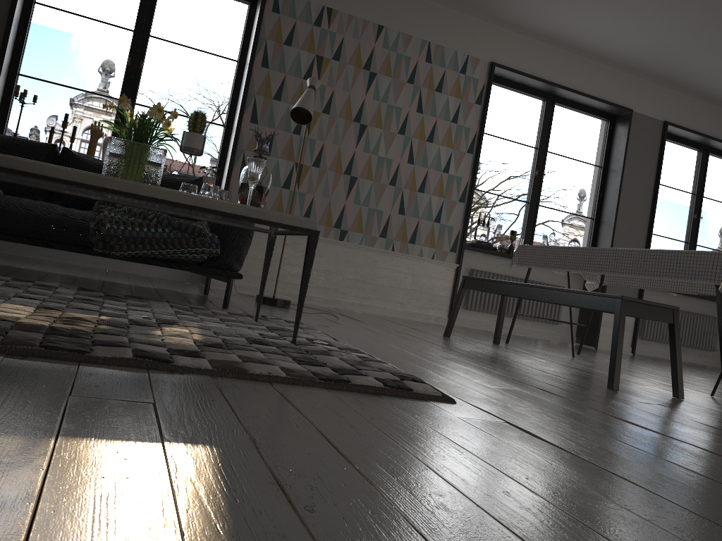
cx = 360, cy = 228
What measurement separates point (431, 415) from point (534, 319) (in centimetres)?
524

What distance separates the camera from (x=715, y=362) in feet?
25.0

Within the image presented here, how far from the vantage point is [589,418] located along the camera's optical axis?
79.9 inches

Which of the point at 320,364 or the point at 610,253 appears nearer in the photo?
the point at 320,364

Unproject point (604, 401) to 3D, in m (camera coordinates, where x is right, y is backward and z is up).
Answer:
(0.98, -2.50, -0.70)

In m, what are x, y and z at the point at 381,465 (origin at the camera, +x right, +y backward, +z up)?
(0.04, -1.11, -0.42)

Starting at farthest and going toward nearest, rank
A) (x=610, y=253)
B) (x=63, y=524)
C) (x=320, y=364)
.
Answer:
(x=610, y=253), (x=320, y=364), (x=63, y=524)

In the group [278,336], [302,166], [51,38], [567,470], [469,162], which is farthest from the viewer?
[51,38]

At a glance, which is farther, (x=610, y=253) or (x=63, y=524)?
(x=610, y=253)

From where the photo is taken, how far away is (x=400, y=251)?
5800mm

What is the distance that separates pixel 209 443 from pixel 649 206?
22.3 ft

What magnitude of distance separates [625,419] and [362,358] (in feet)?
3.05

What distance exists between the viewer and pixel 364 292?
18.6 ft

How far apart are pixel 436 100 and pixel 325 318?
2685 millimetres

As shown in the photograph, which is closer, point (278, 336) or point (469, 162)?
point (278, 336)

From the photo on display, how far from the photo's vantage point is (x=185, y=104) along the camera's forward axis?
3505cm

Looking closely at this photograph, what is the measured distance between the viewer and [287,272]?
5405 millimetres

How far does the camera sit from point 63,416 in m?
1.07

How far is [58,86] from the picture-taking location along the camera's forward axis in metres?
32.7

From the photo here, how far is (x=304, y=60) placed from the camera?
5.48 meters

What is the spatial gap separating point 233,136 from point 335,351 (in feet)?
11.0

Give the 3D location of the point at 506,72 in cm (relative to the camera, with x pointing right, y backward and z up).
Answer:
(146, -625, 156)

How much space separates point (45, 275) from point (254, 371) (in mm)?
2516
